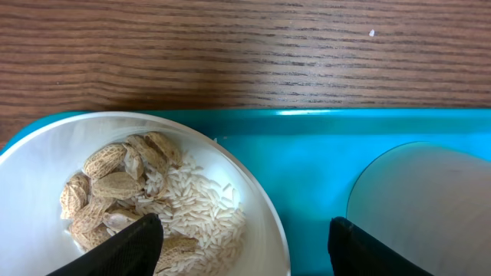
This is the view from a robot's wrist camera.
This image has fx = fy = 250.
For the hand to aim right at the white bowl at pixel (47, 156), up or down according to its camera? up
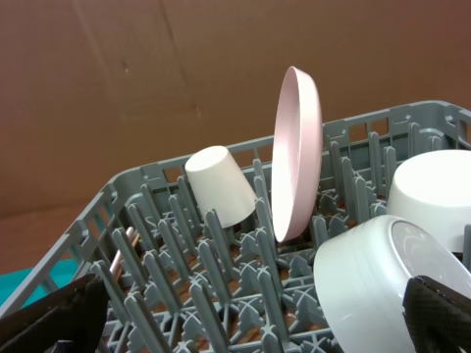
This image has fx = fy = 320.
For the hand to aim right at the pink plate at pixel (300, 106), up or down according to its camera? up
